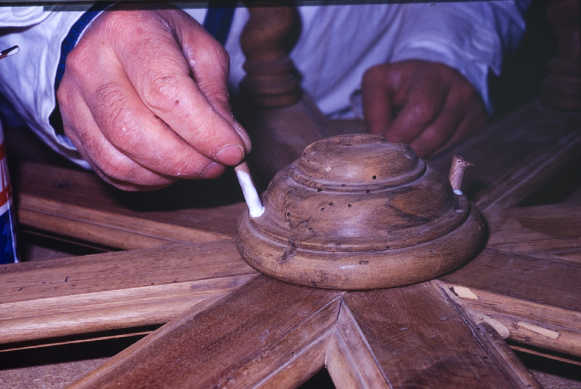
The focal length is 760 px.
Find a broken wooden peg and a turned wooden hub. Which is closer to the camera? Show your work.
Broken wooden peg: pixel (458, 173), depth ≈ 51.2 cm
Turned wooden hub: pixel (360, 218), depth ≈ 45.3 cm
Depths: 45.3 < 51.2
Closer: turned wooden hub
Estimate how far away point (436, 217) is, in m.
0.467
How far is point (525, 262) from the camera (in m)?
0.480
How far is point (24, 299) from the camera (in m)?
0.471
